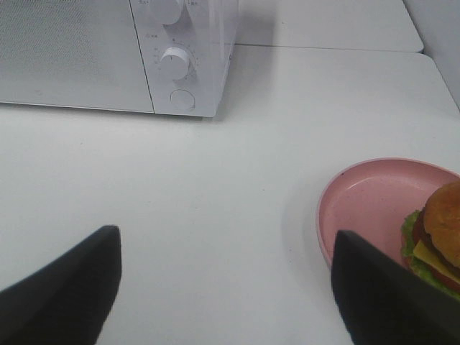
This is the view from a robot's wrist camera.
Looking through the camera, the burger at (x=439, y=241) is about 323 millimeters away.
The off-center distance of the burger at (x=439, y=241) from the gripper centerline is 189 millimeters right.
Along where the gripper points, the separation between its tips and the pink plate at (x=359, y=204) is 270 millimeters.
From the hand's current position, the pink plate at (x=359, y=204) is to the right.
